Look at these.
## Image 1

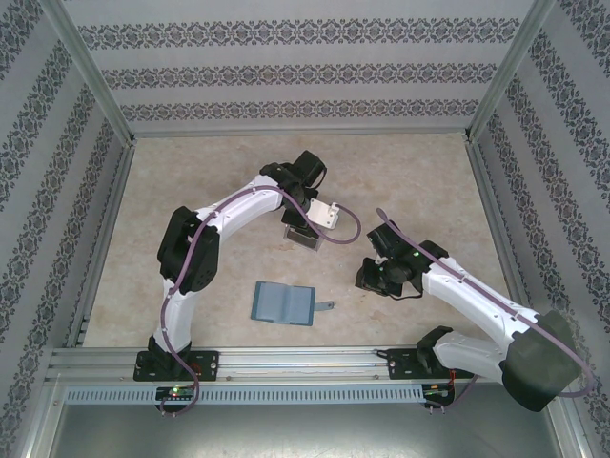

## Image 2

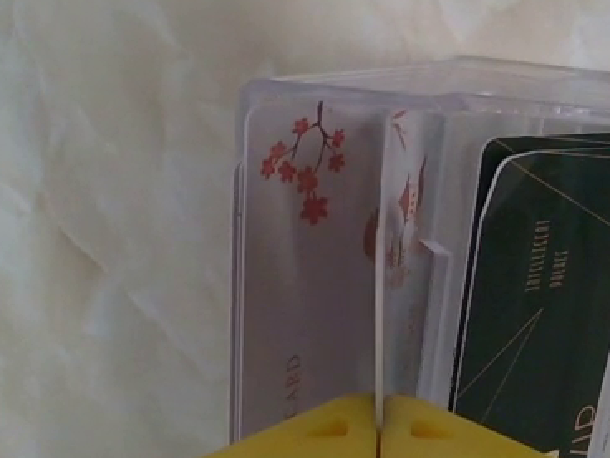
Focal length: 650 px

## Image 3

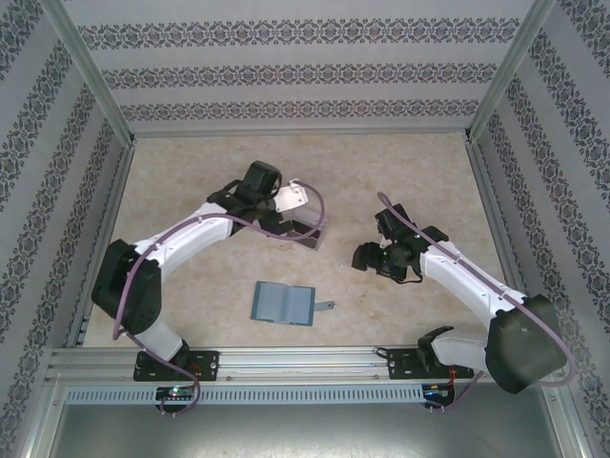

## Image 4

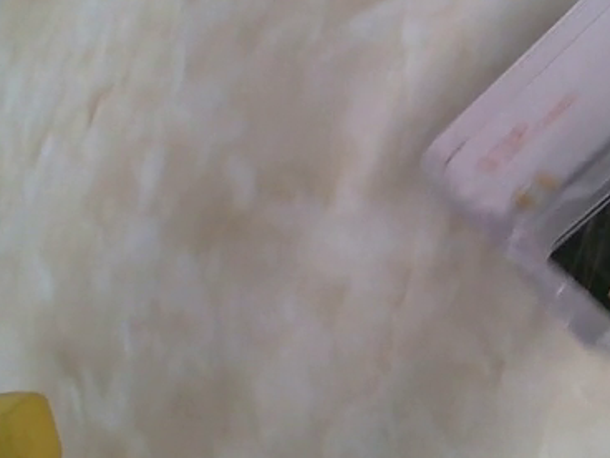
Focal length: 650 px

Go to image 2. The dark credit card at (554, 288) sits 0.12 m from the camera.
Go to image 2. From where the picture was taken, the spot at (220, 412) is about 0.22 m away.
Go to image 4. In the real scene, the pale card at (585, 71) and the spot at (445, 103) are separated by 0.09 m, point to point.
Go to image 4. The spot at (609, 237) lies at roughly 0.16 m from the camera.
